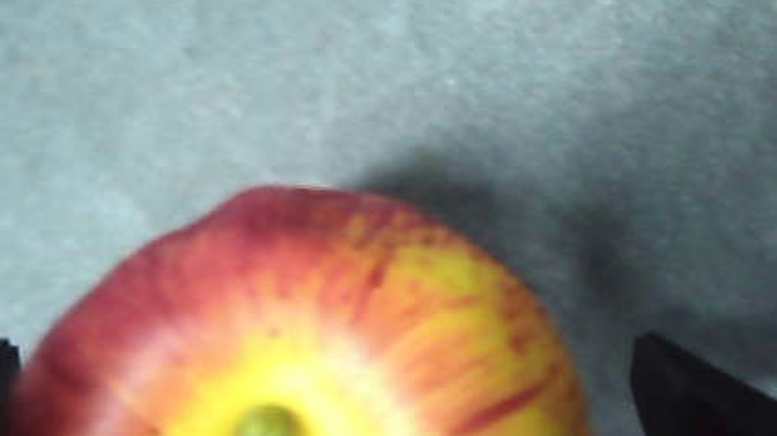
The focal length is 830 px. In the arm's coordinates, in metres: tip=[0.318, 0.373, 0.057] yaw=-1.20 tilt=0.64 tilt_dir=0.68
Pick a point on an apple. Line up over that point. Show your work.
Apple: at (308, 407)
Where the gripper would land: (332, 363)
Offset right in the image: about 0.005 m, after correcting for the viewing angle (in raw pixels, the point is left of the landing spot)
Offset up in the image: about -0.004 m
Image right, in the arm's axes = (cos(yaw), sin(yaw)) = (cos(-1.20), sin(-1.20)) = (0.362, -0.932)
Image up, in the arm's axes = (-sin(yaw), cos(yaw)) = (0.932, 0.362)
Move = offset right * image right + offset up * image up = 0.005 * (0.362, -0.932) + (-0.004) * (0.932, 0.362) = (-0.002, -0.006) m
Target = tip + move = (0.318, 0.373) + (-0.002, -0.006) = (0.316, 0.367) m
Distance to move = sqrt((-0.002)^2 + (-0.006)^2) = 0.006 m
Lined up to begin with (within 0.02 m)? 0.006 < 0.02, so yes
